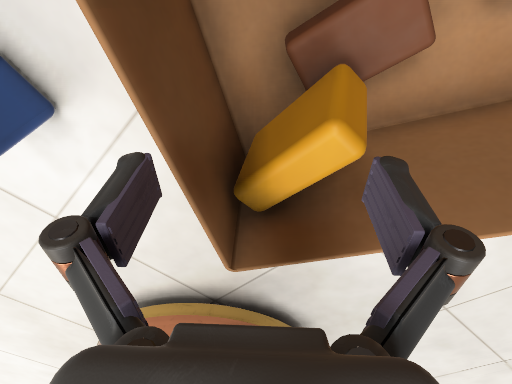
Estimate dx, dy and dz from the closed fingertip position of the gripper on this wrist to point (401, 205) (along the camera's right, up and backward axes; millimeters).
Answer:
(48, -12, 34)

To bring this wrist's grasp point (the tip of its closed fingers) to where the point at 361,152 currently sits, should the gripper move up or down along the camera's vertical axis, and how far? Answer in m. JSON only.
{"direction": "up", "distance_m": 0.021}

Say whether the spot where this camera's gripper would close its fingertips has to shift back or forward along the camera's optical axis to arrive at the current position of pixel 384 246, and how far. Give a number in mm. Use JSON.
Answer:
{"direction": "back", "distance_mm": 23}

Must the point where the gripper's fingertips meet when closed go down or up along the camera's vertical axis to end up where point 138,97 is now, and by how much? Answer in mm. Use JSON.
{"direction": "up", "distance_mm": 44}

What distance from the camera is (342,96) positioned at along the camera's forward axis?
22.0 centimetres

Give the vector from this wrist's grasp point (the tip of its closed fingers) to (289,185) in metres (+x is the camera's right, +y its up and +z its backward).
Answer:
(0.026, -0.002, -0.113)

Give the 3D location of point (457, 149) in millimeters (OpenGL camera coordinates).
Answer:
(201, 42, -293)

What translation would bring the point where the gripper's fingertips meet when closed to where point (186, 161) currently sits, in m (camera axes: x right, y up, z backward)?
(-0.051, 0.014, -0.070)

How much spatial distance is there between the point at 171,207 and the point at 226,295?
26.3 centimetres

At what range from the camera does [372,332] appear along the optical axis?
0.076 m

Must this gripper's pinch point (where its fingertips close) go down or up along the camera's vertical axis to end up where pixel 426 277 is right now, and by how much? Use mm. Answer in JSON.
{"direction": "down", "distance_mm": 31}

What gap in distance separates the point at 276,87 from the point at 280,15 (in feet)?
0.234

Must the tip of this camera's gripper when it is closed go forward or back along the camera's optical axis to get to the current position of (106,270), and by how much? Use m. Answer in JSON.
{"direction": "back", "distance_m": 0.054}

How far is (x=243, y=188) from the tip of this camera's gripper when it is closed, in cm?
13.5

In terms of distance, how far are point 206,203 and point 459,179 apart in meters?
0.224

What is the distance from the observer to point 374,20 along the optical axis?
0.250m

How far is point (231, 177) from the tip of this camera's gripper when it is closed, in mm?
176

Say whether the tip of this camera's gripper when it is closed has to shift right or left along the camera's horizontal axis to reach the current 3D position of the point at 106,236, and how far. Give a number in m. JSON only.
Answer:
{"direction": "left", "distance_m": 0.053}

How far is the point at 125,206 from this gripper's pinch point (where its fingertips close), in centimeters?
5.9

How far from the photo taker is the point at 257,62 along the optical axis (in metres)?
0.319
